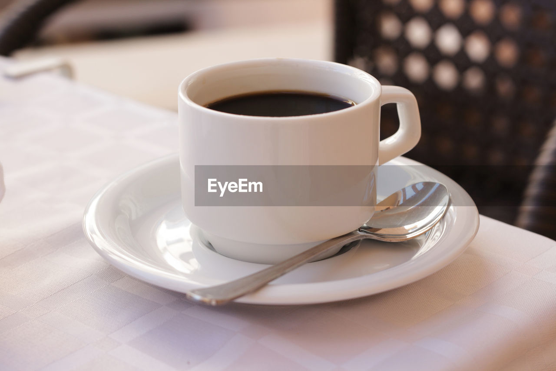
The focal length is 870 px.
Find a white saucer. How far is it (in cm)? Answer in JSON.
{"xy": [192, 263], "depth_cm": 33.9}
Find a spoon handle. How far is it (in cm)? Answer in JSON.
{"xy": [267, 274], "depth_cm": 30.4}
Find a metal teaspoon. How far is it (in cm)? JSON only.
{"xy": [381, 226], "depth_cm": 35.2}
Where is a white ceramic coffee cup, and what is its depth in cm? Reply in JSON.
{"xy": [285, 148], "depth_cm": 31.5}
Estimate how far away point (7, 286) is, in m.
0.33
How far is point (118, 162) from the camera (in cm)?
45.4
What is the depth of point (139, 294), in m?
0.33
